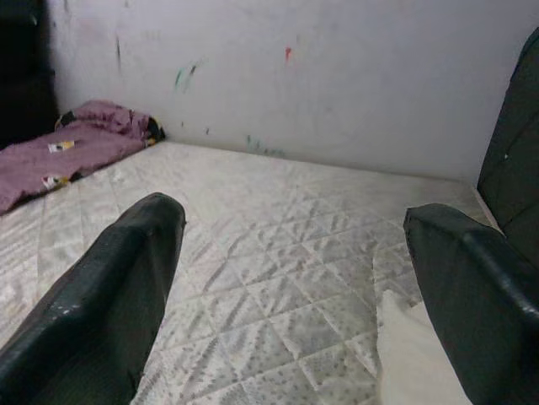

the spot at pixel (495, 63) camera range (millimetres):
989
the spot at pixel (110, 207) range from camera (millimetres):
957
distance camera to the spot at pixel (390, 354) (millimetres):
482
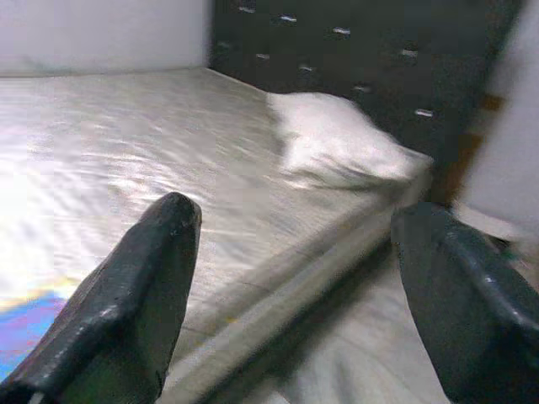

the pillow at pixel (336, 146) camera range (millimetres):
909
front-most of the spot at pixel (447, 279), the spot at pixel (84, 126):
spot at pixel (447, 279)
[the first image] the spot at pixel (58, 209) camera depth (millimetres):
945
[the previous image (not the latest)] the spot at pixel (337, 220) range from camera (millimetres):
924
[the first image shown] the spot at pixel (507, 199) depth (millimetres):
882
